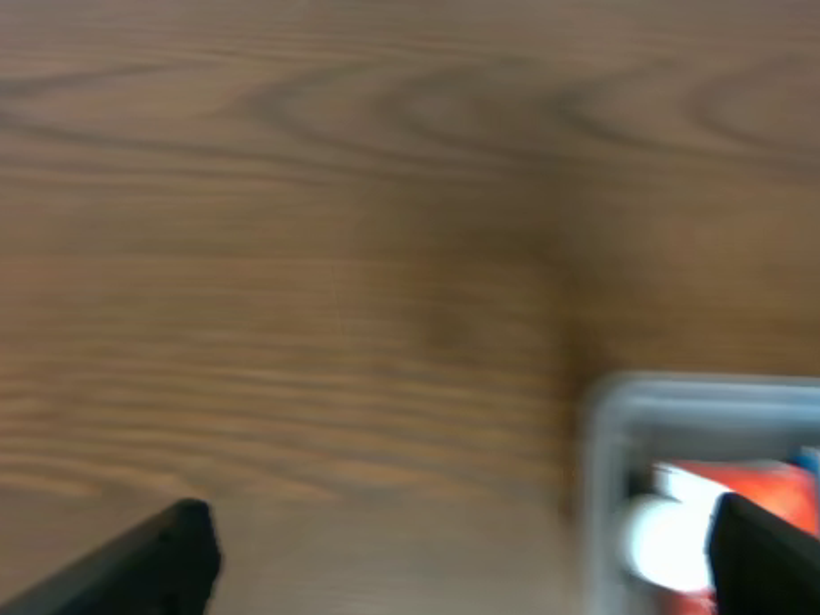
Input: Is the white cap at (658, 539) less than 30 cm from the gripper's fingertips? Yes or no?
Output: yes
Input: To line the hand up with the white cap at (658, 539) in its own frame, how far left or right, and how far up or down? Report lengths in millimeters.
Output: right by 100 mm / down by 141 mm
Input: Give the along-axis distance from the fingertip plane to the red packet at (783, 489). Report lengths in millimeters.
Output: 144 mm
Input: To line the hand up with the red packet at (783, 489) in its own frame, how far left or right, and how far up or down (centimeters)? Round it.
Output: right by 16 cm / down by 12 cm
